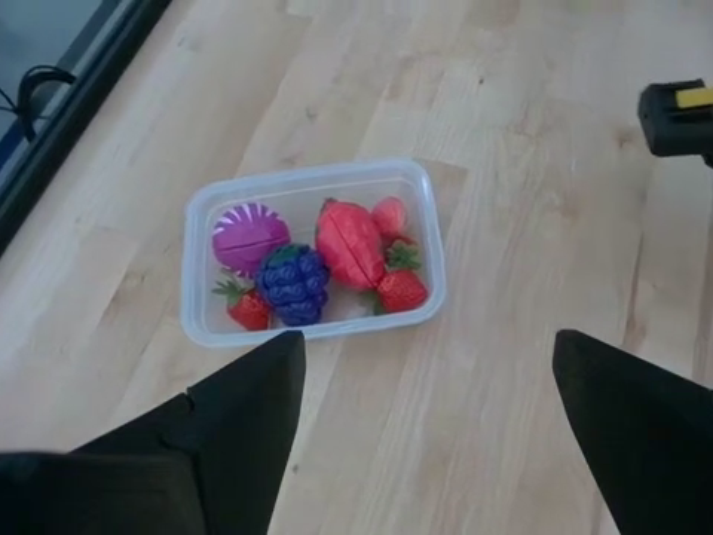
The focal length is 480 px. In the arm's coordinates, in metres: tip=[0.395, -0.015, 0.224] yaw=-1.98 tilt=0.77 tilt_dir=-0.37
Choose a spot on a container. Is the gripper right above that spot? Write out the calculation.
Container: pixel (294, 190)
Spot straight below the gripper: (421, 442)
Offset right in the image ~ -0.088 m
Offset up in the image ~ 0.172 m
Image right, in the arm's axes = (cos(yaw), sin(yaw)) = (cos(-1.98), sin(-1.98)) = (-0.398, -0.917)
Image up, in the arm's axes = (-sin(yaw), cos(yaw)) = (0.917, -0.398)
Move = offset right * image right + offset up * image up = -0.088 * (-0.398, -0.917) + 0.172 * (0.917, -0.398) = (0.193, 0.012) m
Goal = tip + move = (0.395, -0.015) + (0.193, 0.012) = (0.588, -0.003) m
Length of the move = sqrt(0.193**2 + 0.012**2) = 0.193 m
Lined up (within 0.02 m)? 0.193 >= 0.02, so no
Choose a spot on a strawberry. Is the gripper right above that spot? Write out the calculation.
Strawberry: pixel (391, 208)
Spot straight below the gripper: (421, 442)
Offset right in the image ~ -0.016 m
Offset up in the image ~ 0.159 m
Image right, in the arm's axes = (cos(yaw), sin(yaw)) = (cos(-1.98), sin(-1.98)) = (-0.398, -0.917)
Image up, in the arm's axes = (-sin(yaw), cos(yaw)) = (0.917, -0.398)
Move = offset right * image right + offset up * image up = -0.016 * (-0.398, -0.917) + 0.159 * (0.917, -0.398) = (0.152, -0.049) m
Goal = tip + move = (0.395, -0.015) + (0.152, -0.049) = (0.547, -0.064) m
Length of the move = sqrt(0.152**2 + (-0.049)**2) = 0.160 m
Lined up (within 0.02 m)? 0.160 >= 0.02, so no
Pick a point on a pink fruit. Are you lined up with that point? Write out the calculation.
Pink fruit: pixel (253, 232)
Spot straight below the gripper: (421, 442)
Offset right in the image ~ -0.114 m
Offset up in the image ~ 0.136 m
Image right, in the arm's axes = (cos(yaw), sin(yaw)) = (cos(-1.98), sin(-1.98)) = (-0.398, -0.917)
Image up, in the arm's axes = (-sin(yaw), cos(yaw)) = (0.917, -0.398)
Move = offset right * image right + offset up * image up = -0.114 * (-0.398, -0.917) + 0.136 * (0.917, -0.398) = (0.170, 0.050) m
Goal = tip + move = (0.395, -0.015) + (0.170, 0.050) = (0.565, 0.035) m
Length of the move = sqrt(0.170**2 + 0.050**2) = 0.177 m
Lined up (within 0.02 m)? 0.177 >= 0.02, so no
